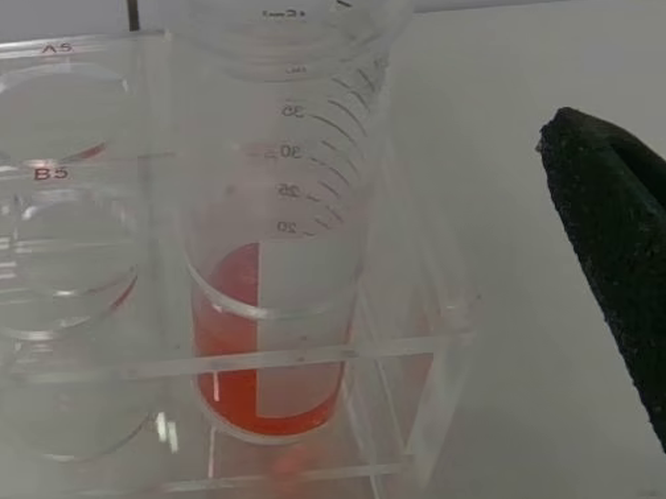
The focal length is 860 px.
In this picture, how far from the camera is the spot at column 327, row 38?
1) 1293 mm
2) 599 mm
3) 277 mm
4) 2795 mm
3) 277 mm
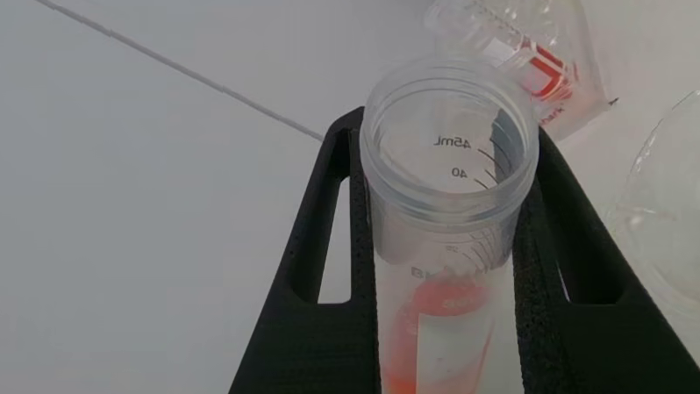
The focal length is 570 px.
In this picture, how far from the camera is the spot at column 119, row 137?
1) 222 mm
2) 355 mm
2) 355 mm
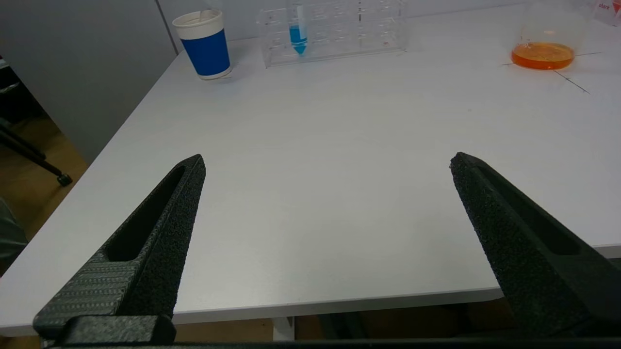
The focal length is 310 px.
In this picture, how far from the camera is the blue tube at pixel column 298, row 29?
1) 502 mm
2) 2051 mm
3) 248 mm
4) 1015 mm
1) 502 mm
